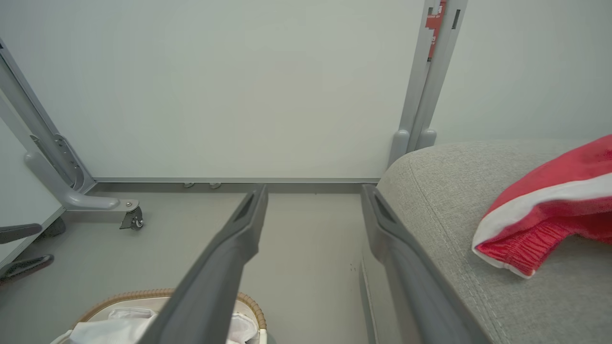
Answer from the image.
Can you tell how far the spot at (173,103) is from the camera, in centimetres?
58.2 cm
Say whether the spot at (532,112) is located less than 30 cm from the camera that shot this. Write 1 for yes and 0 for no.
0
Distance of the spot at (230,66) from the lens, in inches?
20.7 in
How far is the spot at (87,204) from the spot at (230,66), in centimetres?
54.9 cm
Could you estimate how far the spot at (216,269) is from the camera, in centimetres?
6.7 cm
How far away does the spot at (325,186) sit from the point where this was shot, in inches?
31.0 in
